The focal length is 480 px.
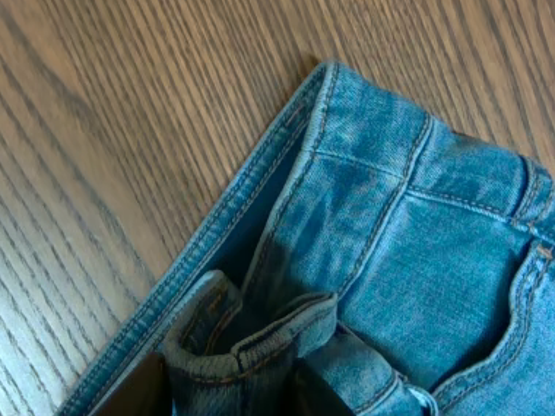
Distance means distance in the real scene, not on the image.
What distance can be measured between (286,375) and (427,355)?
118 mm

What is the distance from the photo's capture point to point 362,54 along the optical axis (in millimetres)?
173

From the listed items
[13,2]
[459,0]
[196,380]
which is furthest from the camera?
[459,0]

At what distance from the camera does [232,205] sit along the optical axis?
0.556 ft

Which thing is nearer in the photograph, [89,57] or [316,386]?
[316,386]

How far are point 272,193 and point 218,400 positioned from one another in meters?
0.098

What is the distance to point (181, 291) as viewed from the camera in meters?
0.170

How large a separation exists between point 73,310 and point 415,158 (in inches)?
5.28

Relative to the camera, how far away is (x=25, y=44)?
153mm

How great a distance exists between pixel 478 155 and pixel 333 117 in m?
0.055

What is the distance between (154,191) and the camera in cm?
16.6

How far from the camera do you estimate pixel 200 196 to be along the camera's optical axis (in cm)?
16.9

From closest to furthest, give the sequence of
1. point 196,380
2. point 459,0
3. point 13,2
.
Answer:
point 196,380 → point 13,2 → point 459,0

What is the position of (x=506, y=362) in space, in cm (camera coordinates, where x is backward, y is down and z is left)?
(-19.0, 5.9, -8.7)

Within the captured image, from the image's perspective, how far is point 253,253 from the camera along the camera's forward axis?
17.1 centimetres

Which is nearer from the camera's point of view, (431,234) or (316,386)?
(316,386)

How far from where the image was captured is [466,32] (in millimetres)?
178

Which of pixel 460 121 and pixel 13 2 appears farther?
pixel 460 121

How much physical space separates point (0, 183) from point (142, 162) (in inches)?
1.98

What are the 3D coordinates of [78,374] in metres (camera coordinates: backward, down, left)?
(-0.170, 0.062, 0.075)

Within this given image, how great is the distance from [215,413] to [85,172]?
4.36 inches

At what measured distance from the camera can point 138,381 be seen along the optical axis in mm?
76

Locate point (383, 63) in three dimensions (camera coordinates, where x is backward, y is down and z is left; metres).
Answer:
(-0.174, -0.052, -0.037)
